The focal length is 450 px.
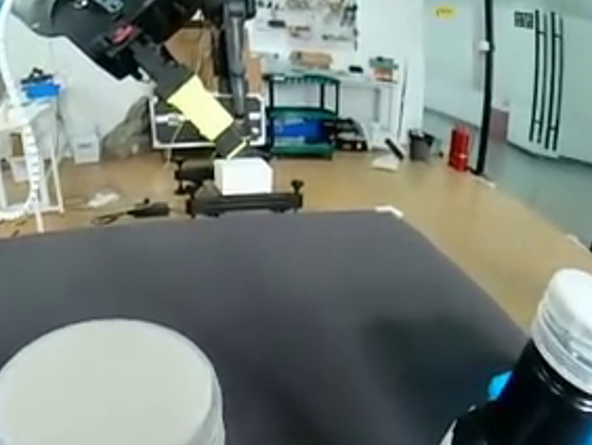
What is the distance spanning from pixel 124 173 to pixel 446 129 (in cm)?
344.5

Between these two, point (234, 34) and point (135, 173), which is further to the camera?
point (135, 173)

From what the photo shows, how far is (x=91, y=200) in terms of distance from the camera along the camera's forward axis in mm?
2765

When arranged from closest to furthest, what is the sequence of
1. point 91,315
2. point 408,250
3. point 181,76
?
point 181,76, point 91,315, point 408,250

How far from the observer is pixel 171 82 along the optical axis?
0.274 m

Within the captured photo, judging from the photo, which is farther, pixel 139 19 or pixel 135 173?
pixel 135 173

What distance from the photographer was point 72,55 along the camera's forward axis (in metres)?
3.456

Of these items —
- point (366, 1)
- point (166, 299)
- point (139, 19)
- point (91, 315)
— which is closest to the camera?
point (139, 19)

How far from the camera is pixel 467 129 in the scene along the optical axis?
429.4cm

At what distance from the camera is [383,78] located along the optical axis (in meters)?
4.698

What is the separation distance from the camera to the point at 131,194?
113.43 inches

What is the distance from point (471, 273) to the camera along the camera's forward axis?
2314mm

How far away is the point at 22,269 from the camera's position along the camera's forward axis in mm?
450

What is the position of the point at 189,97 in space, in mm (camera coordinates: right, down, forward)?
(-64, -83, 278)

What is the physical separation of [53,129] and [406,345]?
11.995 feet

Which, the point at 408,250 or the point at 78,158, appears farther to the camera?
the point at 78,158

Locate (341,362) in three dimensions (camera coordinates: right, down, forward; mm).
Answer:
(43, 118, 376)

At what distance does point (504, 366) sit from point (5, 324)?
49.9cm

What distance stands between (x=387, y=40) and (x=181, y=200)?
317.7 centimetres

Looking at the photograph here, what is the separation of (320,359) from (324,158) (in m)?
3.759

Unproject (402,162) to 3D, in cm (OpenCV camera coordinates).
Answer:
(104.9, -59.7, 422.6)

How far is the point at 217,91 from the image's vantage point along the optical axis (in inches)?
99.26

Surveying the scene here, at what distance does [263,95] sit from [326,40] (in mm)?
1135
